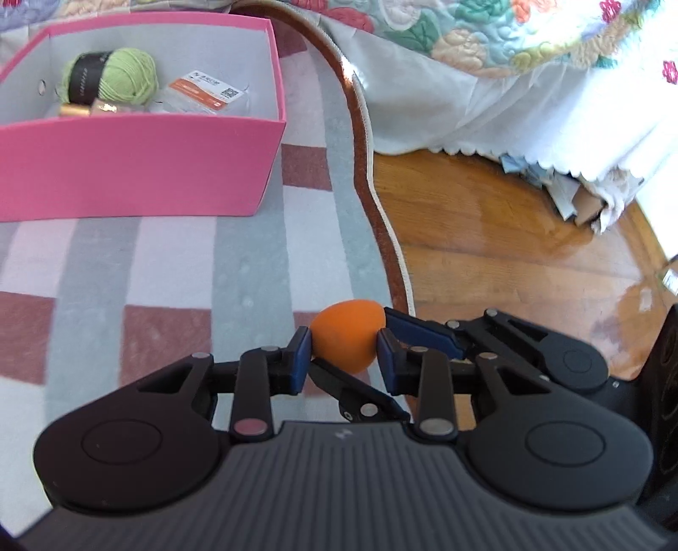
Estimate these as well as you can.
**Say the depth of the rug at (170, 271). I need it in millimeters.**
221

**Roughly how far is the spot at (590, 368) from the spot at (254, 45) in the actual scene in millimeters?**
421

**What distance is the spot at (281, 412) from the camera at in millimeters?**
200

**Which of the orange egg-shaped sponge at (348, 335) and the spot at (207, 477) is at the front, depth-wise?**
spot at (207, 477)

**Please tell me whether the spot at (325, 265) or the spot at (529, 343) is farther from the camera.**
spot at (325, 265)

**From where the camera is, is the spot at (590, 368) the more distant one compared to the spot at (254, 45)? Reply YES or NO.**
NO

**What's the depth to the spot at (348, 48) in millimeters?**
305

